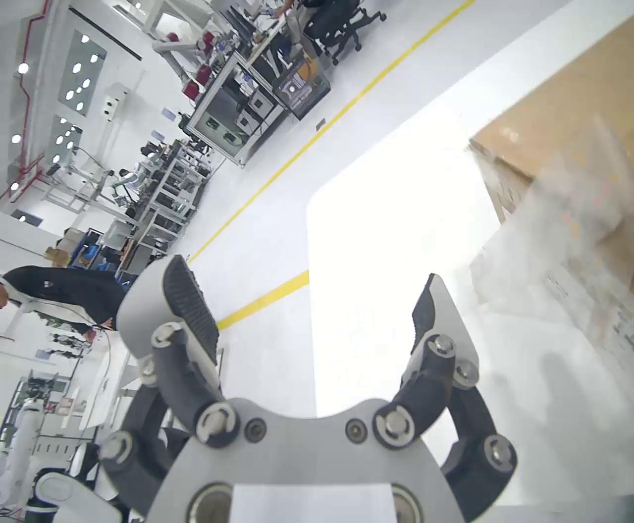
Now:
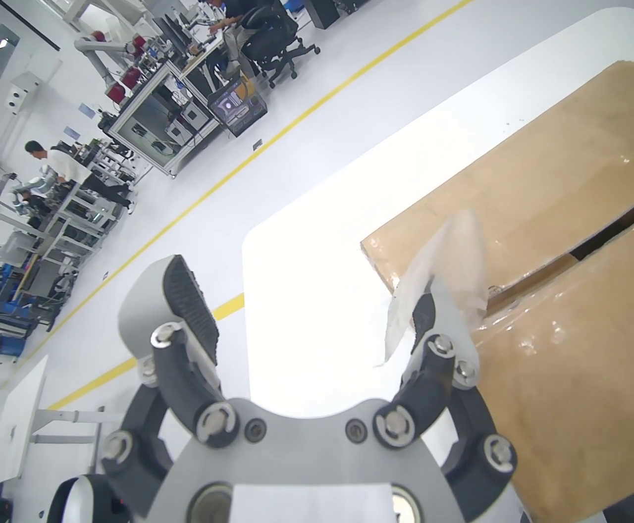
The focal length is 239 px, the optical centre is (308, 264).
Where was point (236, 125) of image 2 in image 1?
[299, 108]
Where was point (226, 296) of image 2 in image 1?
[290, 274]
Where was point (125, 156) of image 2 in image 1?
[202, 152]
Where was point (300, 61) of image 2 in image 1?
[365, 31]
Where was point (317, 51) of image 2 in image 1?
[383, 18]
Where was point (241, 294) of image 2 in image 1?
[306, 271]
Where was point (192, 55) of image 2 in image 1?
[257, 43]
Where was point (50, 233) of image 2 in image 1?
[144, 221]
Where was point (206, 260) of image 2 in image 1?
[271, 241]
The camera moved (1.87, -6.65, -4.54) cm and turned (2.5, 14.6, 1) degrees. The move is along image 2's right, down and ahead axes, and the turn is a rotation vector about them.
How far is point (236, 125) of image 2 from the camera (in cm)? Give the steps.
Match in image 1: (299, 108)
Lens distortion: small
Without the rotation = (299, 108) rotated by (-2.5, -14.6, -1) degrees = (234, 117)
Parallax in y = 117 − 125 = -8 px, too small to triangulate
Estimated depth ≈ 255.6 cm
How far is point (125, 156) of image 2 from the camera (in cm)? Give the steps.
Match in image 1: (202, 152)
Lens distortion: too large to triangulate
Estimated depth ≈ 482.3 cm
